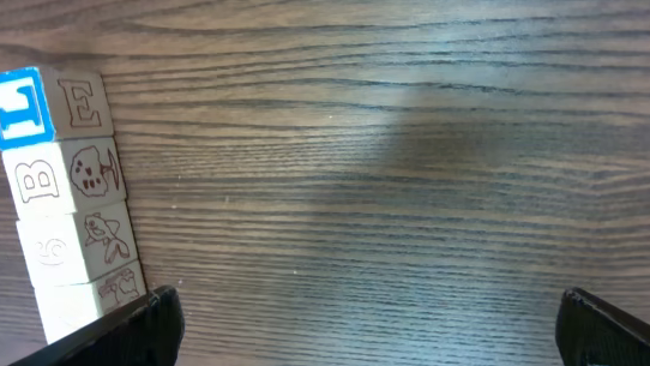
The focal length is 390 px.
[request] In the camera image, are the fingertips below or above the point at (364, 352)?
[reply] above
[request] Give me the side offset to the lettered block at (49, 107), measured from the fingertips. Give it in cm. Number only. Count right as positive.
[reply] -12.7
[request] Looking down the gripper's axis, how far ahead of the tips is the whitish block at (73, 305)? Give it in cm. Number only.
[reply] 5.2
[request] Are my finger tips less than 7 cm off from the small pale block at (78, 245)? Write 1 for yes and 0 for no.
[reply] 0
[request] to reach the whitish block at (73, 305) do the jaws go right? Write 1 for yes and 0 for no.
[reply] 0
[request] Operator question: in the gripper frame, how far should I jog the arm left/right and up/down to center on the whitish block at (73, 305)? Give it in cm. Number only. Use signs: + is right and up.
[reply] (-12.6, -5.1)
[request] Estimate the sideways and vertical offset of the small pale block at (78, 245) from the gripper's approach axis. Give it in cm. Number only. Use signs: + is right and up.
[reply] (-12.1, -2.6)
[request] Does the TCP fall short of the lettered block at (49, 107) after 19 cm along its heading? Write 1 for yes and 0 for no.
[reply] 0
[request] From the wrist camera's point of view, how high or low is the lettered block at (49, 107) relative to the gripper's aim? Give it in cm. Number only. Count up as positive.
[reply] 2.9
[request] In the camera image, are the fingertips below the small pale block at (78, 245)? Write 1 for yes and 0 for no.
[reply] 1
